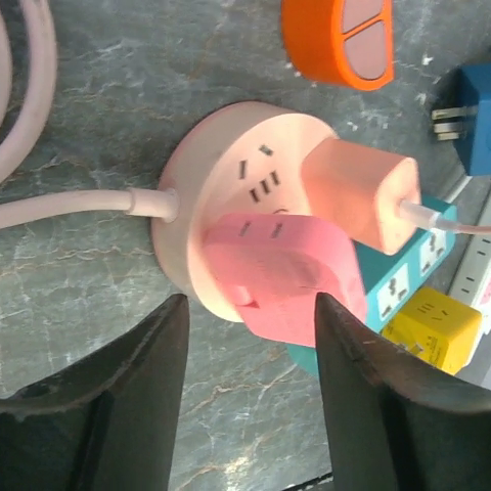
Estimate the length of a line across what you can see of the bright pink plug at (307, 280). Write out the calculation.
Real size ≈ 5.8 cm
Opposite edges: (215, 280), (361, 280)
Size in pixels = 361 - 215 = 146 px
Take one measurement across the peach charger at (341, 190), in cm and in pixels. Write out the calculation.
Real size ≈ 4.4 cm
Opposite edges: (301, 179), (400, 206)
Size in pixels = √((400 - 301)² + (206 - 179)²) = 103 px
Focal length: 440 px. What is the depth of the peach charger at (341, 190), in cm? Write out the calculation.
Distance = focal length · real size / size in pixels = 440 · 4.4 / 103 = 18.8 cm
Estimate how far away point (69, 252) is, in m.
0.172
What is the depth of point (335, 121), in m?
0.247
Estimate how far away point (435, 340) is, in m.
0.358
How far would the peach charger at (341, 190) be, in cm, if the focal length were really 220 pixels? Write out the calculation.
Distance = focal length · real size / size in pixels = 220 · 4.4 / 103 = 9.4 cm
